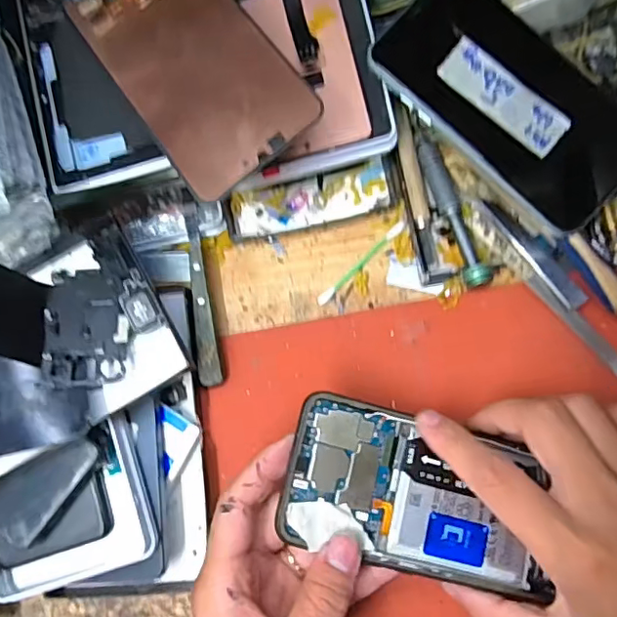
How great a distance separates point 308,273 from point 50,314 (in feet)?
0.505

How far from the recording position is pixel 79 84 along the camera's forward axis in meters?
0.300

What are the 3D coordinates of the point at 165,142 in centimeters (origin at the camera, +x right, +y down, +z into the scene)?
(-7.1, -8.1, 27.5)

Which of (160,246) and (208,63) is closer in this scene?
(208,63)

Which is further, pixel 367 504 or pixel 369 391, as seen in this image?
pixel 369 391

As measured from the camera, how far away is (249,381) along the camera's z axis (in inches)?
13.27

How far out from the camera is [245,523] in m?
0.265

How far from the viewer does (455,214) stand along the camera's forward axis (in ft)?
1.085

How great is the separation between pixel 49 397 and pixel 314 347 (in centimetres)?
15.3

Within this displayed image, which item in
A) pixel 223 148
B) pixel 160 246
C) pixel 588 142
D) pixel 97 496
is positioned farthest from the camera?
pixel 588 142

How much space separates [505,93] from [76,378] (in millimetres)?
278

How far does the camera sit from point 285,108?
10.48 inches

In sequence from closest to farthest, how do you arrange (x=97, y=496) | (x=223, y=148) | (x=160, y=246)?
(x=223, y=148), (x=97, y=496), (x=160, y=246)

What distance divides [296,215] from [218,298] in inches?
2.83

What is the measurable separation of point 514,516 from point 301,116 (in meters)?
0.204

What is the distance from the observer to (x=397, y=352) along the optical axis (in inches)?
13.23

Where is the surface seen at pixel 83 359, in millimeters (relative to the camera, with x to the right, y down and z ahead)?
(-126, 29, 303)

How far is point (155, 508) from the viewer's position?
308mm

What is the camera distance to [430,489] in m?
0.286

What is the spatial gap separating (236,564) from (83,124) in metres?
0.238

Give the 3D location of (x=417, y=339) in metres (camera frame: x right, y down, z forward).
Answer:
(0.064, 0.019, 0.336)

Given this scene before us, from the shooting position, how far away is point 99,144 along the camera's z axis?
0.963ft

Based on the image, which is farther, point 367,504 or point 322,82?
point 322,82
